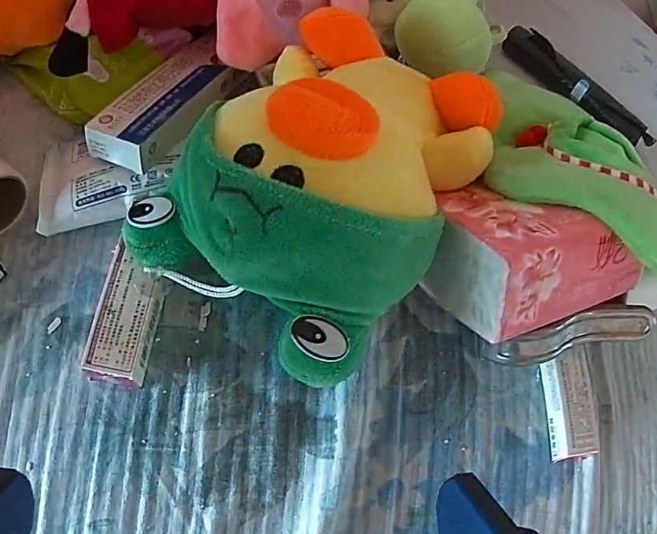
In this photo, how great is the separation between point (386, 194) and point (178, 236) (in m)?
0.094

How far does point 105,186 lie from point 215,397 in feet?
0.423

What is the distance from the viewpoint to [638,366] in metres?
0.269

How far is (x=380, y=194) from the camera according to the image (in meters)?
0.183

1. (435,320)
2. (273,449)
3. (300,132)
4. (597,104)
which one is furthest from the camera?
(597,104)

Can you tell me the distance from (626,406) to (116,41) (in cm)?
37.8

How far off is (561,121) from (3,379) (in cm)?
36.6

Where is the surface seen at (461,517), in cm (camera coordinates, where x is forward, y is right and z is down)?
(9.6, 3.2, 5.5)

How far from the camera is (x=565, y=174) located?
227 millimetres

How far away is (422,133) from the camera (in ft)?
0.736

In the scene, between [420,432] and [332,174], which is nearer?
[332,174]

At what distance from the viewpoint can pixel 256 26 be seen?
25.1cm

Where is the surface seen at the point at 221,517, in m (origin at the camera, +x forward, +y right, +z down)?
(0.192, -0.045, 0.112)

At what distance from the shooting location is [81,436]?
0.197 metres

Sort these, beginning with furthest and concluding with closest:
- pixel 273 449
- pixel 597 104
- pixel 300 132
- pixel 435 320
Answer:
pixel 597 104 → pixel 435 320 → pixel 273 449 → pixel 300 132

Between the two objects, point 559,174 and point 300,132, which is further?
point 559,174

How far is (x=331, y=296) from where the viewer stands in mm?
183

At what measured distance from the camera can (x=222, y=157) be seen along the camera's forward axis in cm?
17.8

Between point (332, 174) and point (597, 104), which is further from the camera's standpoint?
point (597, 104)

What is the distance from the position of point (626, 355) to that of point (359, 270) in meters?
0.213

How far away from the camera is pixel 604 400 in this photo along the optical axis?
251 mm

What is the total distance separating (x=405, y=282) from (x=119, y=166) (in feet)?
0.543

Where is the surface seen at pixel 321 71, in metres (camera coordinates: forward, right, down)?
(0.248, 0.000, -0.106)
